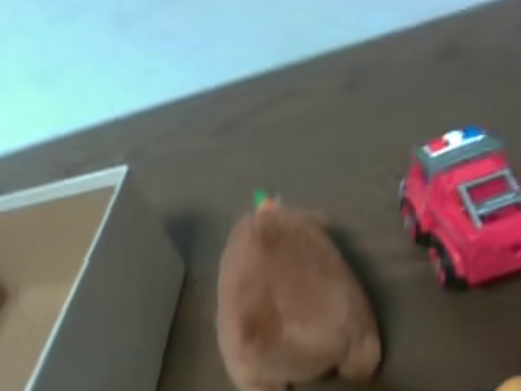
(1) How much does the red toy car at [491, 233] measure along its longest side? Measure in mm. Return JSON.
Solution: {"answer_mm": 82}
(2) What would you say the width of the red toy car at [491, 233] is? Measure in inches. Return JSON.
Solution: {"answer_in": 2.3}
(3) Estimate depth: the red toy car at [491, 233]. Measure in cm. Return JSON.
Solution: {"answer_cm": 25.1}
